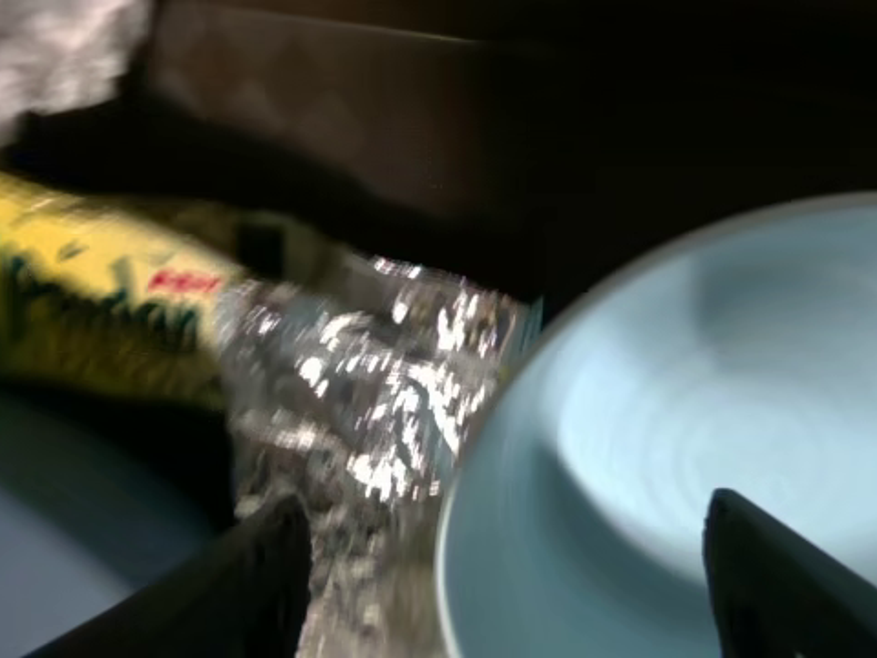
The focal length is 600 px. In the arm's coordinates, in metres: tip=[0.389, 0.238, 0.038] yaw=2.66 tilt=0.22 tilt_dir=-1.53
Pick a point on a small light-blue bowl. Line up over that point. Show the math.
Small light-blue bowl: pixel (821, 362)
Going straight down, the gripper lands at: (500, 504)
Offset right in the picture ~ 0.066 m
Offset up in the picture ~ 0.019 m
Picture right, in the arm's axes = (cos(yaw), sin(yaw)) = (cos(2.66), sin(2.66)) = (-0.886, 0.463)
Picture up, in the arm's axes = (-sin(yaw), cos(yaw)) = (-0.463, -0.886)
Move = offset right * picture right + offset up * picture up = 0.066 * (-0.886, 0.463) + 0.019 * (-0.463, -0.886) = (-0.067, 0.014) m
Target = tip + move = (0.389, 0.238) + (-0.067, 0.014) = (0.322, 0.252) m
Distance to move = sqrt((-0.067)**2 + 0.014**2) = 0.068 m
Lined up before moving (within 0.02 m)? 0.068 >= 0.02, so no
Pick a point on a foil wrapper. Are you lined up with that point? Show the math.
Foil wrapper: pixel (371, 348)
Going straight down, the gripper lands at: (500, 504)
Offset right in the picture ~ -0.029 m
Offset up in the picture ~ 0.022 m
Picture right, in the arm's axes = (cos(yaw), sin(yaw)) = (cos(2.66), sin(2.66)) = (-0.886, 0.463)
Picture up, in the arm's axes = (-sin(yaw), cos(yaw)) = (-0.463, -0.886)
Move = offset right * picture right + offset up * picture up = -0.029 * (-0.886, 0.463) + 0.022 * (-0.463, -0.886) = (0.016, -0.033) m
Target = tip + move = (0.389, 0.238) + (0.016, -0.033) = (0.405, 0.205) m
Distance to move = sqrt(0.016**2 + (-0.033)**2) = 0.037 m
Lined up (within 0.02 m)? 0.037 >= 0.02, so no
